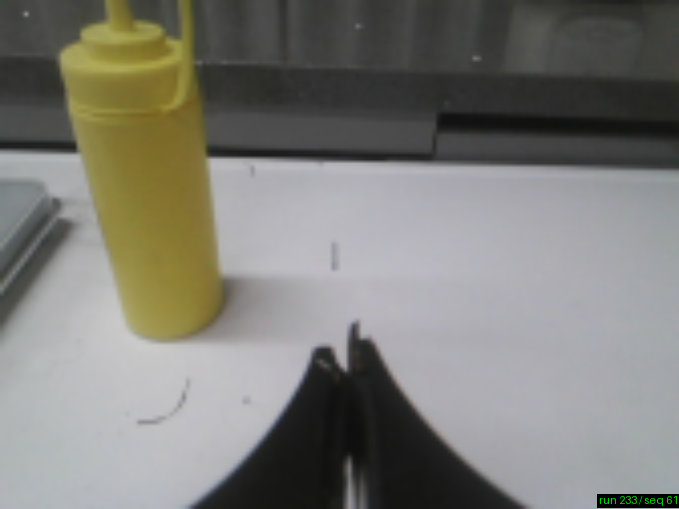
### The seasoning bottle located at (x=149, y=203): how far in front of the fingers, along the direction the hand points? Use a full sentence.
Depth-wise, along the approach, the seasoning bottle located at (x=149, y=203) lies in front of the fingers by 0.157 metres.

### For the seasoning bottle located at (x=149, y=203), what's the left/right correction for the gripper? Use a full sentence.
To be in line with the seasoning bottle located at (x=149, y=203), the fingertips should slide 0.099 metres left.

